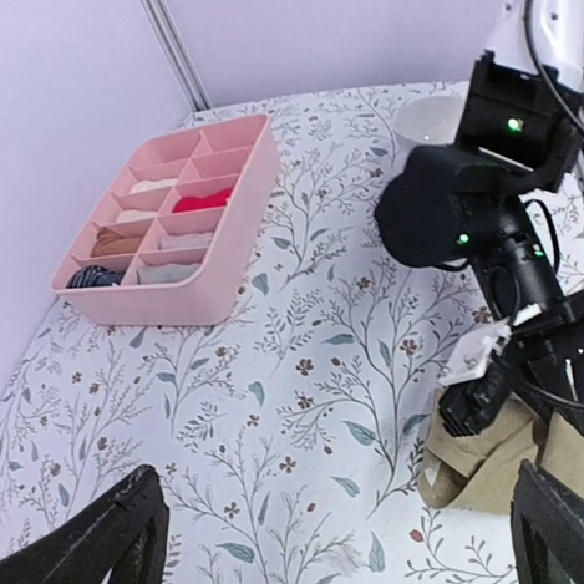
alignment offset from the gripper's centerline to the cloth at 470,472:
Right: 9.3 centimeters and down: 15.4 centimeters.
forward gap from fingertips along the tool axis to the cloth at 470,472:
12.4 centimeters.
